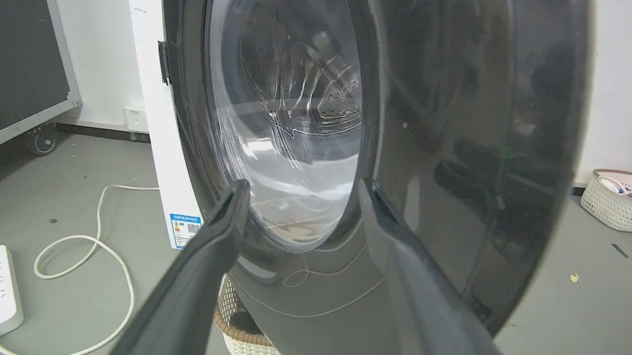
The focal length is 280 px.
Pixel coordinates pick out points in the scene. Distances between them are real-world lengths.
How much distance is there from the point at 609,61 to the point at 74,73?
6.265ft

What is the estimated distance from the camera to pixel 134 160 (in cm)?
101.0

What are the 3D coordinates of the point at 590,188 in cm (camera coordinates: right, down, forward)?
(111.6, 4.6, 108.9)

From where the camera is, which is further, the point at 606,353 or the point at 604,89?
the point at 604,89

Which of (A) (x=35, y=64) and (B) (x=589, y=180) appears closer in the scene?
(A) (x=35, y=64)

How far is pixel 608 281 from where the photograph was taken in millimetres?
781

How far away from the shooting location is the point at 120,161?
3.259ft

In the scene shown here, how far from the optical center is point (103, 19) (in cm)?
87.7

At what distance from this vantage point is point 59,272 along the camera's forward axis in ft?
1.951

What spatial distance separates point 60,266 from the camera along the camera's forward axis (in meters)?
0.606

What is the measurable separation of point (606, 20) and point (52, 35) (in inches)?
71.56

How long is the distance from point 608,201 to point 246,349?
1.368 meters

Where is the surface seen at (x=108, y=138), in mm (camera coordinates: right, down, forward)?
(-875, -166, 1123)

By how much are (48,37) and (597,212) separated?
210.2 cm

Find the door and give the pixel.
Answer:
(431, 144)

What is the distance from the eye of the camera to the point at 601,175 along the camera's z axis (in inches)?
41.88

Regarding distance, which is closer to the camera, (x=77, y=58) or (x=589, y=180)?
(x=77, y=58)

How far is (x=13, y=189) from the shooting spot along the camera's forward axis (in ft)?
2.626
